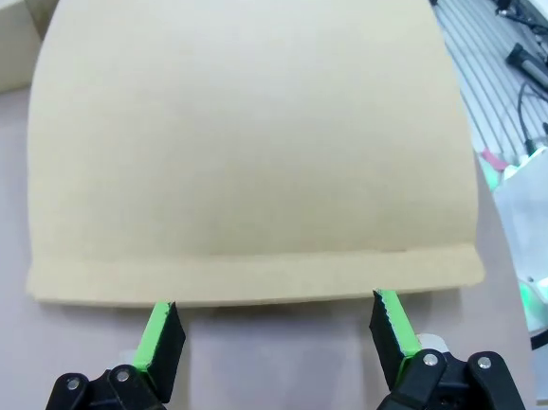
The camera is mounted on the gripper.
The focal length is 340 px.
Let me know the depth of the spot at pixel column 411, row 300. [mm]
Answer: 174 millimetres.
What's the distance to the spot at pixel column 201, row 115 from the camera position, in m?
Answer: 0.149 metres.
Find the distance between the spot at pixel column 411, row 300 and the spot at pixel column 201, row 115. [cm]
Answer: 14.5 centimetres.
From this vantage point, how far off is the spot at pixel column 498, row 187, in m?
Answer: 0.356 metres.
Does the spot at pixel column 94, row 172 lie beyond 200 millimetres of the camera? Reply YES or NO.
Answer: NO.
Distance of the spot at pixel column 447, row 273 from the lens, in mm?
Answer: 146 millimetres.
